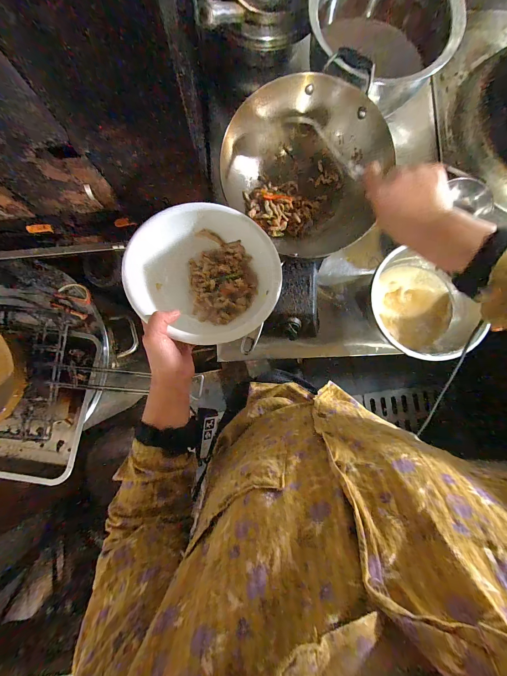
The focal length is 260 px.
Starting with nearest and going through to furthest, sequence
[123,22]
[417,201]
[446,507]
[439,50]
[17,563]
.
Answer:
[446,507]
[417,201]
[123,22]
[439,50]
[17,563]

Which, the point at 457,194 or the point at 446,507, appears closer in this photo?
the point at 446,507

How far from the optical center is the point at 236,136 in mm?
493

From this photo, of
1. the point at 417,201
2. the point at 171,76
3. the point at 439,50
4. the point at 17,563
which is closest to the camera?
the point at 417,201

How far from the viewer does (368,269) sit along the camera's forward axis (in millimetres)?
647

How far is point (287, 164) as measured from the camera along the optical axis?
57.2 centimetres

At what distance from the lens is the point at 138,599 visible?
0.708 ft

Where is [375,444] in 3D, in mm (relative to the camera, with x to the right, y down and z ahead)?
(108, 94, 233)

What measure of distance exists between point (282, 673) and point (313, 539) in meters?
0.067

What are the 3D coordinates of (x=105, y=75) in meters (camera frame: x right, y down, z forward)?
(-0.260, -0.460, 0.460)

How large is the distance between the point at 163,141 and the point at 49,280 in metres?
0.437

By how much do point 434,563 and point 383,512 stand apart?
3.3 cm

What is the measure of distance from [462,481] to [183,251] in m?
0.430

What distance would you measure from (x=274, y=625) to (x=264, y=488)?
7.6 centimetres

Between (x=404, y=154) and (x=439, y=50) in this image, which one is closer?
(x=439, y=50)

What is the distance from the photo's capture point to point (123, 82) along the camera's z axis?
483mm

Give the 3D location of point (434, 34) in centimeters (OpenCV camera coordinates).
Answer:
(39.4, -66.1, 57.1)

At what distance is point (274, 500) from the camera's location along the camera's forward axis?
0.667ft

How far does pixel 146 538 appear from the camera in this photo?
0.280 meters

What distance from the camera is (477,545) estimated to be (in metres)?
0.155

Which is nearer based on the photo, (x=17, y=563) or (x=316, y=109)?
(x=316, y=109)

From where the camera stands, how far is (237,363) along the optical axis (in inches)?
25.67

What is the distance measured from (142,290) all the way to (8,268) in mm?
566
